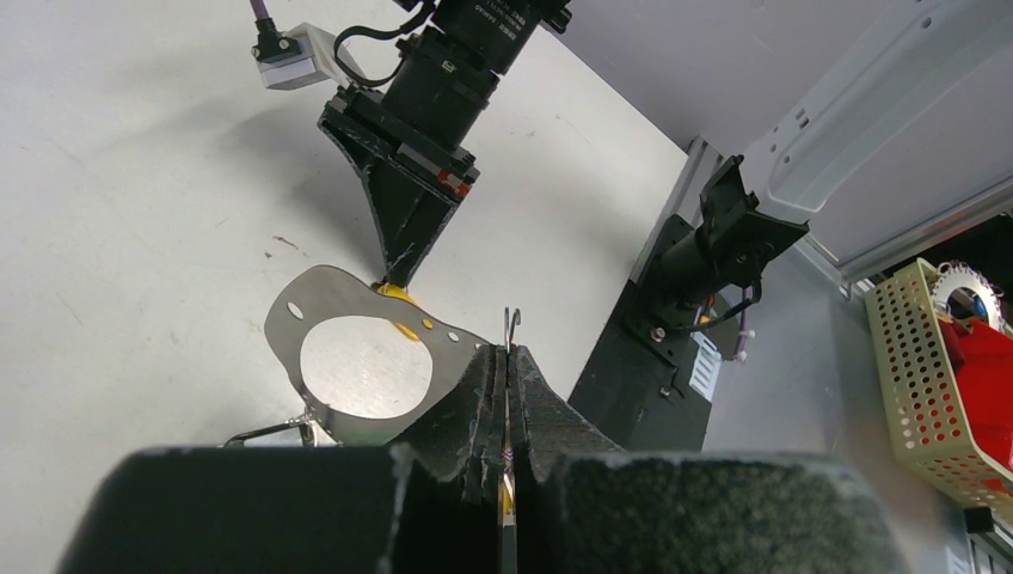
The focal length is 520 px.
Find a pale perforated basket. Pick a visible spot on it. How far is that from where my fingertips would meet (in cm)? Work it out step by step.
Where the fingertips would meet: pixel (506, 357), depth: about 14.9 cm
Pale perforated basket: pixel (937, 451), depth: about 56.1 cm
Forward = object depth - fingertip depth = 56.1 - 14.9 = 41.2 cm
Right of the fingertips: about 46.8 cm
Down from the fingertips: about 15.5 cm
Distance = sqrt(forward^2 + right^2 + down^2) = sqrt(41.2^2 + 46.8^2 + 15.5^2) = 64.2 cm
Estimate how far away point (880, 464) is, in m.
0.581
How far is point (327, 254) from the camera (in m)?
0.368
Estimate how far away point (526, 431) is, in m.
0.083
